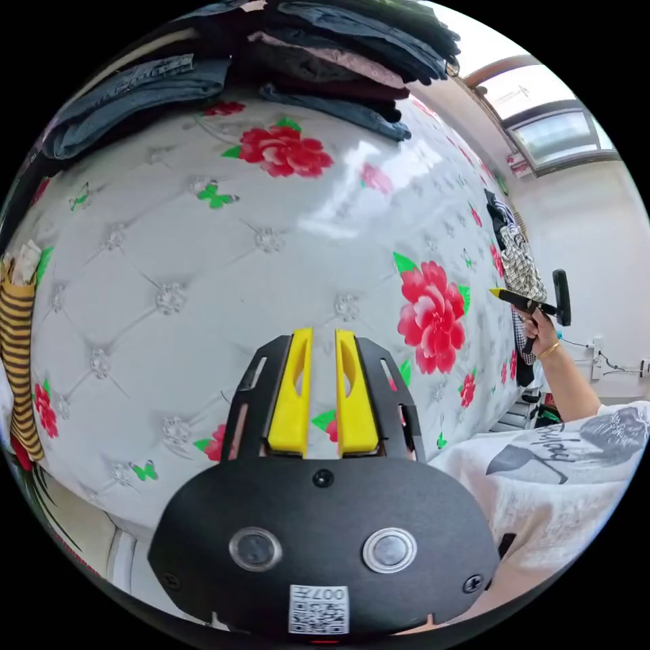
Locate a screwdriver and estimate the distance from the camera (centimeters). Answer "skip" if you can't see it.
skip
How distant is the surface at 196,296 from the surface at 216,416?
12.7 centimeters
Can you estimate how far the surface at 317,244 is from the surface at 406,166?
35.5 centimeters
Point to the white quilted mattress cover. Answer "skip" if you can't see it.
203,269
